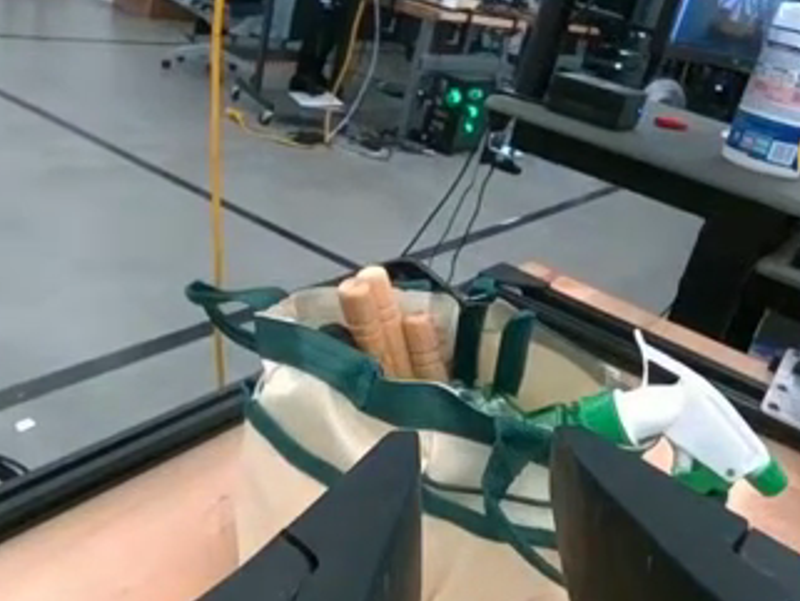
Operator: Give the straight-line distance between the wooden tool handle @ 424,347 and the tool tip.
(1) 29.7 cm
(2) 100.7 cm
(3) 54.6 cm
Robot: 1
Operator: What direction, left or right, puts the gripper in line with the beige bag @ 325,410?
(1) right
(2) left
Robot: 2
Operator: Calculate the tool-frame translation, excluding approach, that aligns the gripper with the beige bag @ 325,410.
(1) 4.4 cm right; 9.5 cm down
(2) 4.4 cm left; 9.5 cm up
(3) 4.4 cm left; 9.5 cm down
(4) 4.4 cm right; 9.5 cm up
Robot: 3
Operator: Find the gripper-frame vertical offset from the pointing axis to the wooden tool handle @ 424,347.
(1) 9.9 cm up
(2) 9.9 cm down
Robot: 2
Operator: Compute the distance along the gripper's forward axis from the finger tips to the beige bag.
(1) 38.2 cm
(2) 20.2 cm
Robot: 2
